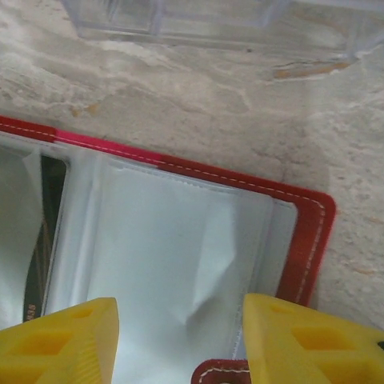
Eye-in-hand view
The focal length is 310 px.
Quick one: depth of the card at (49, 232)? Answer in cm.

approx. 11.9 cm

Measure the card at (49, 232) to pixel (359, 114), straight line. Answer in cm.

approx. 11.6 cm

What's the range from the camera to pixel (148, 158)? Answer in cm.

approx. 11.2 cm

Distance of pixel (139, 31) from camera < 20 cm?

yes

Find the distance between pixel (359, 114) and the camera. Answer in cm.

approx. 9.7 cm

